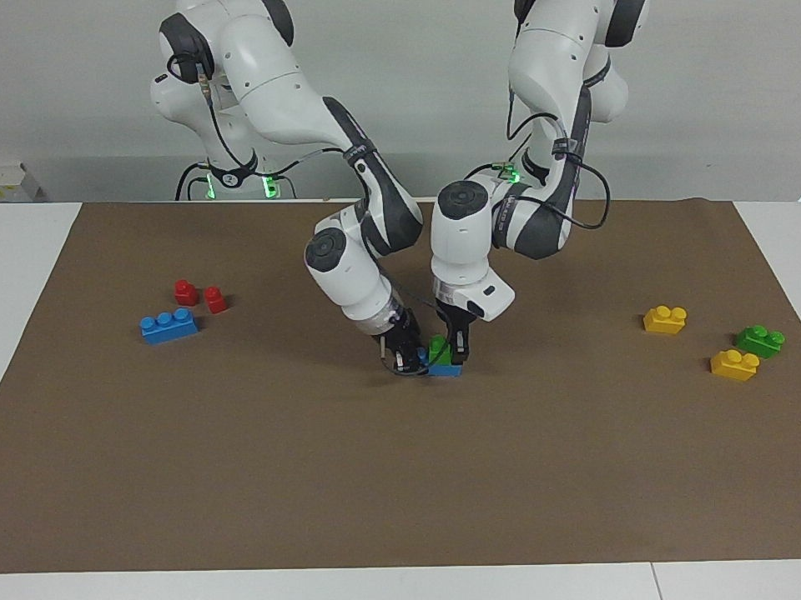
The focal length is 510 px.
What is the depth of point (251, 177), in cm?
131.2
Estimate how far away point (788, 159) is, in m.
2.009
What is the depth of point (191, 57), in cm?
77.9
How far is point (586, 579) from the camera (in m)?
0.774
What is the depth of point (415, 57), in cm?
161.5
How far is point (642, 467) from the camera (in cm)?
87.7
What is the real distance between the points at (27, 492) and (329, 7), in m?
1.386
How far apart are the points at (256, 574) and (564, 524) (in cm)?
48.7
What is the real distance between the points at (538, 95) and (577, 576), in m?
0.723
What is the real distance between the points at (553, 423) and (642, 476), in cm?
16.3
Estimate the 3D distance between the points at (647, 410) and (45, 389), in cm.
110.6
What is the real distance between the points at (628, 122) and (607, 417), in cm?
133.7
